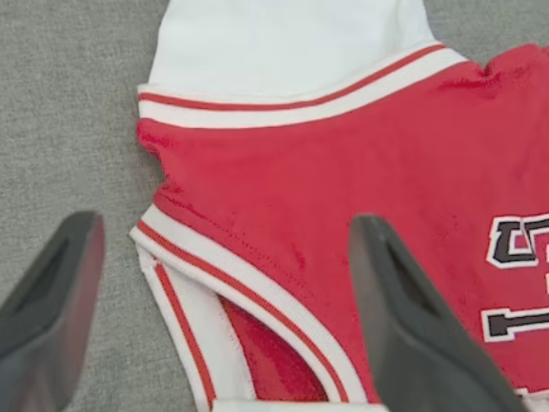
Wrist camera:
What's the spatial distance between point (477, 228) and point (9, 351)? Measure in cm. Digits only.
23.5
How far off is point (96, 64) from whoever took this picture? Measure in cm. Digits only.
26.2
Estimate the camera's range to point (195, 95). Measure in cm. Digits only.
25.7
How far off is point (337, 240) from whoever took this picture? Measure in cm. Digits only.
25.6
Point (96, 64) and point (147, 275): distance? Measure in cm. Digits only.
9.8
